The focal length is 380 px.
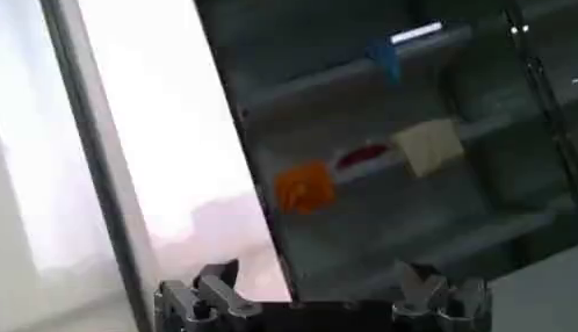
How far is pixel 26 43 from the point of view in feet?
6.100

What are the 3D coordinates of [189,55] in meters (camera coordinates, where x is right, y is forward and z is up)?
(-0.475, 1.845, 0.529)

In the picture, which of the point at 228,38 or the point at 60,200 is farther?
the point at 60,200

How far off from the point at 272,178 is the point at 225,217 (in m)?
0.321

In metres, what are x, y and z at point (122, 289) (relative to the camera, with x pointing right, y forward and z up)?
(-0.763, 1.745, -0.567)

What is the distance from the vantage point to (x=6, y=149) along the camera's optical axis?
1797mm

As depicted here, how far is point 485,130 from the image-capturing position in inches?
52.15

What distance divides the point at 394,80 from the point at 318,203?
49.6 cm

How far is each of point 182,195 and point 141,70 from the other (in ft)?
2.085

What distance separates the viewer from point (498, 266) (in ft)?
5.091

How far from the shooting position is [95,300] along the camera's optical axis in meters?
1.740

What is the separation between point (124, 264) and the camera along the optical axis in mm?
1735

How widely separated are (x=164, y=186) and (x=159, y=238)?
0.789 feet

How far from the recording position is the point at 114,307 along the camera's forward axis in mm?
1739

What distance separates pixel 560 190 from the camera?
1.238m

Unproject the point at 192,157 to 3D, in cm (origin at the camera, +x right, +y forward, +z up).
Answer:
(-45.2, 179.3, 3.9)

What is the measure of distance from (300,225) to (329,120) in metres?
0.470

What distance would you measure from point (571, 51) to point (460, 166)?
0.600 m

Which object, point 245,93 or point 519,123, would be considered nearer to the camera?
point 519,123

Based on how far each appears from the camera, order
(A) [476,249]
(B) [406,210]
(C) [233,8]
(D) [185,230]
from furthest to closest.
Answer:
(D) [185,230] > (B) [406,210] > (C) [233,8] > (A) [476,249]

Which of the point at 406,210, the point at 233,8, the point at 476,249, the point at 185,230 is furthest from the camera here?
the point at 185,230

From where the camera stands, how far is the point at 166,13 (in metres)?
1.874
